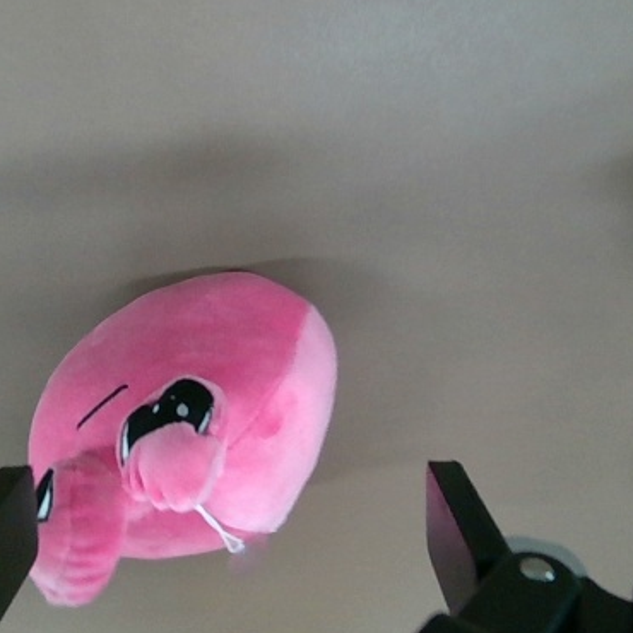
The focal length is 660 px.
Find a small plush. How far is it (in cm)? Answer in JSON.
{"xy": [182, 420], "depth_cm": 26.6}
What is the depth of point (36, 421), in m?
0.35
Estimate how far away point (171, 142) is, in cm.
42.0
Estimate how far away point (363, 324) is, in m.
0.44
